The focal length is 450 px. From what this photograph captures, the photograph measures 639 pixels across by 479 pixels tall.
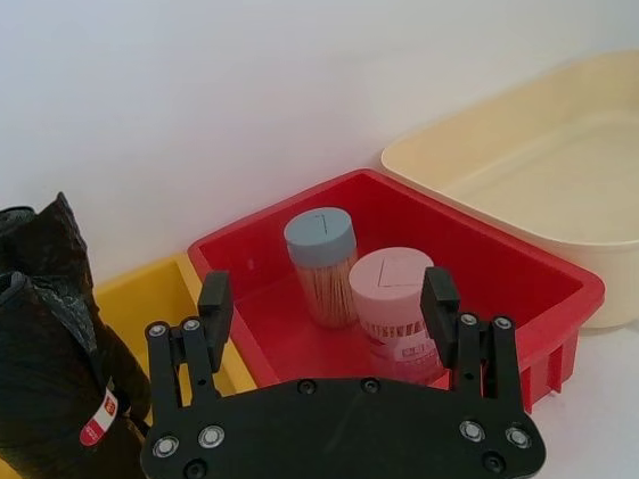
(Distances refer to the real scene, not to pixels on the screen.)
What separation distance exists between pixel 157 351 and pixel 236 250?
0.268 metres

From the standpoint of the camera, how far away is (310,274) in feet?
1.129

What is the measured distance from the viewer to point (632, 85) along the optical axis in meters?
0.531

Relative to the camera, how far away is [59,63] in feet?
1.020

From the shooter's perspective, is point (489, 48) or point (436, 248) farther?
point (489, 48)

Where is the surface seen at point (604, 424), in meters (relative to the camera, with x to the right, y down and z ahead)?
(0.170, 0.111, 0.267)

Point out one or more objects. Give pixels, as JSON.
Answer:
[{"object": "garbage bag", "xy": [31, 388]}]

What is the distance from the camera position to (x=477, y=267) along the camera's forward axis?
0.335 metres

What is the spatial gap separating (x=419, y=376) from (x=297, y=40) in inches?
11.57

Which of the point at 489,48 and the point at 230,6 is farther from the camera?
the point at 489,48

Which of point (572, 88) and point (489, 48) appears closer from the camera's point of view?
point (489, 48)

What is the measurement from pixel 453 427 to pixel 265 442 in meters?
0.044

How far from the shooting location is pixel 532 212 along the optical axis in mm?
470

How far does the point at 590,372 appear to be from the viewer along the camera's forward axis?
0.981 ft

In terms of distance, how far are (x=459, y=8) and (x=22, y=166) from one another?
42.9 cm

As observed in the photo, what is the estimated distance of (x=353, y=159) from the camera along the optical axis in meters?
0.465

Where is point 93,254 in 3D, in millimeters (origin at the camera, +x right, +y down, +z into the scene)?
(-185, 12, 364)

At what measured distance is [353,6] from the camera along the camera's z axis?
40.4 centimetres
